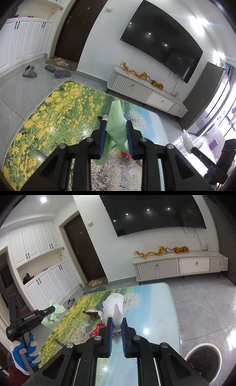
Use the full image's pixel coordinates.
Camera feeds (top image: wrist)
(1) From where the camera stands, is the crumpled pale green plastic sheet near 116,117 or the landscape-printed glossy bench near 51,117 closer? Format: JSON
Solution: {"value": "crumpled pale green plastic sheet"}
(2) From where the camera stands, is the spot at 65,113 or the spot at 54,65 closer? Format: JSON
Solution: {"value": "spot at 65,113"}
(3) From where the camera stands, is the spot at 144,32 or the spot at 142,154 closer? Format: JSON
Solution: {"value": "spot at 142,154"}
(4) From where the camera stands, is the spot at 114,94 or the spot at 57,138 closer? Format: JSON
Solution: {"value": "spot at 57,138"}
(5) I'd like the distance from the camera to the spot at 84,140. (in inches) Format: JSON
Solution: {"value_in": 2.9}
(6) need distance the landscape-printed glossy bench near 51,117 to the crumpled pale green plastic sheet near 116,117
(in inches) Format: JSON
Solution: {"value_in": 9.5}
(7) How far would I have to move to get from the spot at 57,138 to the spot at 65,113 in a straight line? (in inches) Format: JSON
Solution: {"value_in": 3.9}
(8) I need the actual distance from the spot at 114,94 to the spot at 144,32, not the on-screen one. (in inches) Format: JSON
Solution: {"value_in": 43.8}
